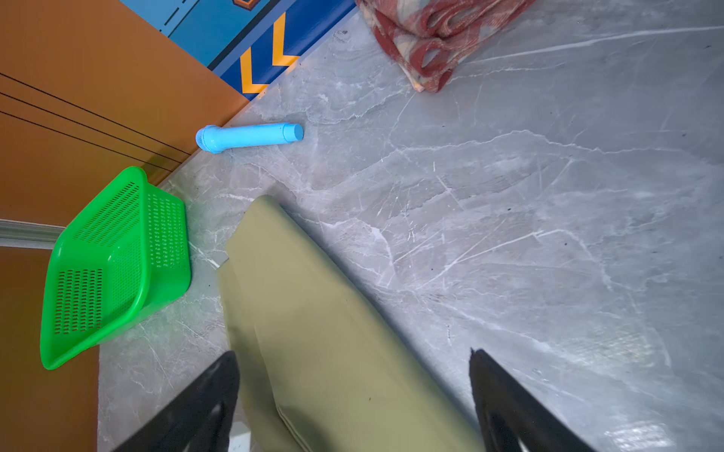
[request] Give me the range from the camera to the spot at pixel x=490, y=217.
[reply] 0.274 m.
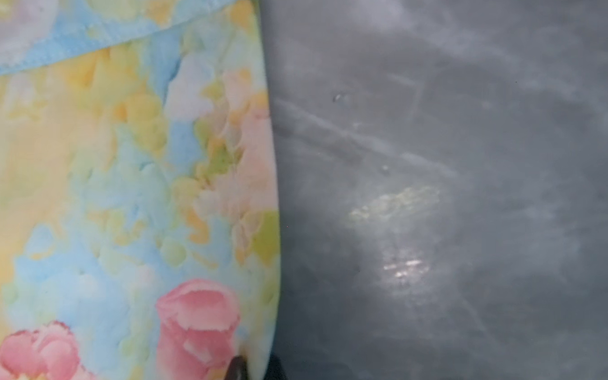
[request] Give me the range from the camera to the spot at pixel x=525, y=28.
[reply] 0.085 m.
